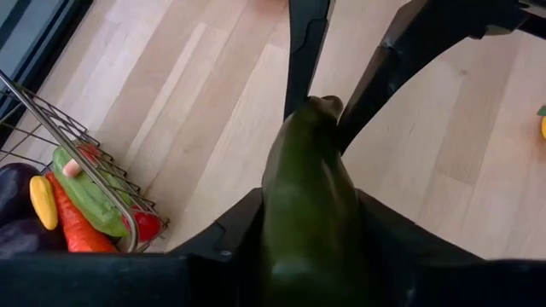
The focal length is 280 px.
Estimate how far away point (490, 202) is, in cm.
29.7
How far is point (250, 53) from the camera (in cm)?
34.1
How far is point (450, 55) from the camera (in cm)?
33.0
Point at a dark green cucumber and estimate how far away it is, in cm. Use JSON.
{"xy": [313, 267], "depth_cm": 6.5}
